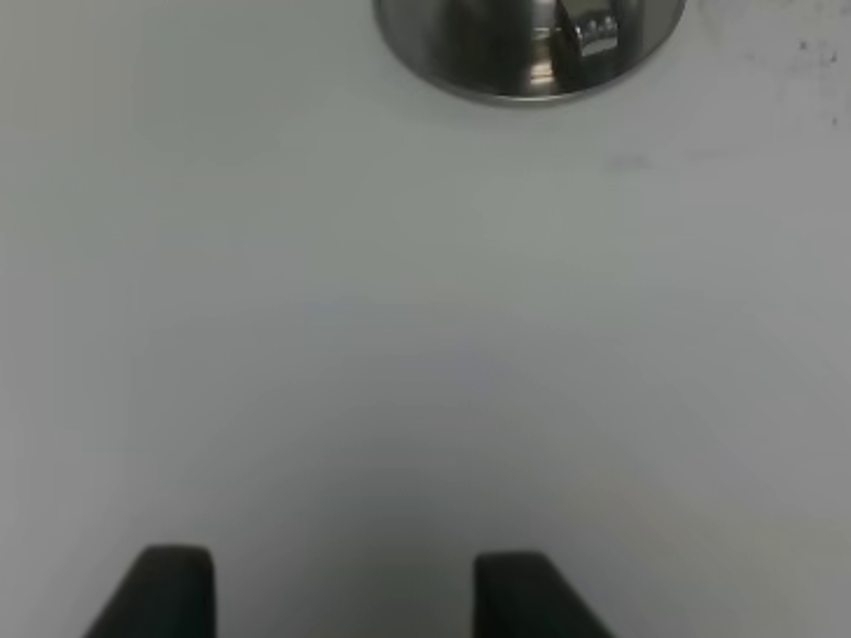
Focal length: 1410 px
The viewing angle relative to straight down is 29 degrees.
